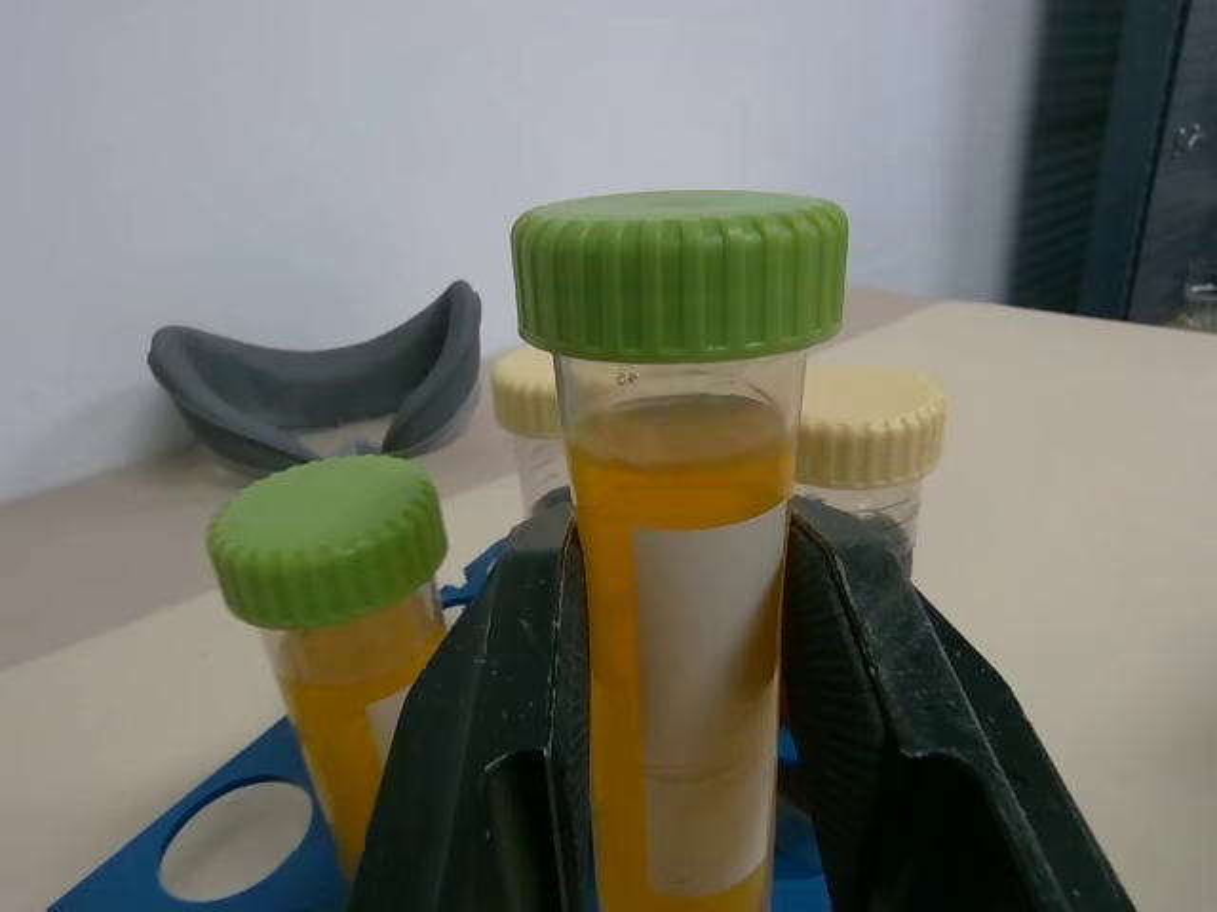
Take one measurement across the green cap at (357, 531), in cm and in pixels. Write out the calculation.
True size ≈ 3.7 cm
Endpoints: (220, 578), (438, 505)
Apparent size = √((438 − 220)² + (578 − 505)²) = 230 px
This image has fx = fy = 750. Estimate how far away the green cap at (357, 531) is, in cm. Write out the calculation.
Depth = focal length × true size ÷ apparent size = 750 × 3.7 ÷ 230 = 12.1 cm
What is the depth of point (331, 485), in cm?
14.2
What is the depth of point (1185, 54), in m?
0.85
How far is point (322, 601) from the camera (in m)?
0.11
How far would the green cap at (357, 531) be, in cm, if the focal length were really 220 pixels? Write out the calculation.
Depth = focal length × true size ÷ apparent size = 220 × 3.7 ÷ 230 = 3.5 cm
